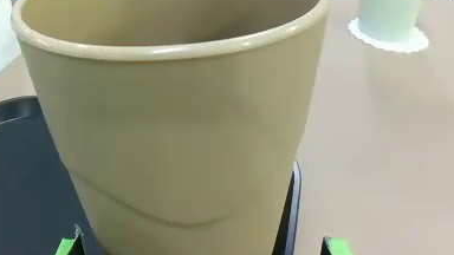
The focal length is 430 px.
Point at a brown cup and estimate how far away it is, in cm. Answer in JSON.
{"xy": [172, 58], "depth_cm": 7.8}
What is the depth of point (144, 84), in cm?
8.1
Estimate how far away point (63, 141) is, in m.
0.105
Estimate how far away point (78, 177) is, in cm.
11.5
